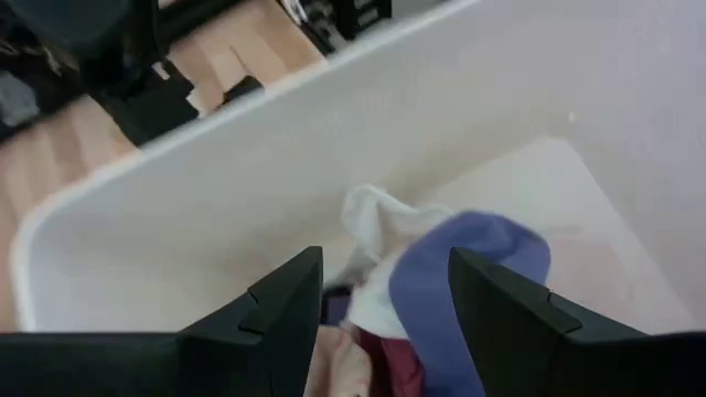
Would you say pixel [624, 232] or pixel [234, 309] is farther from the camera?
Pixel [624, 232] lies farther out.
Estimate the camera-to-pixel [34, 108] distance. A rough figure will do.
Pixel [34, 108] sits about 0.53 m away.
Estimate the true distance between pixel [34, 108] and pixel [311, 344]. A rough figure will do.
About 0.67 m, straight-line.
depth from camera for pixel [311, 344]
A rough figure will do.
I'd estimate 0.09 m.
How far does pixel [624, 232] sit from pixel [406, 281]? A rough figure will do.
Best guess: 0.25 m.
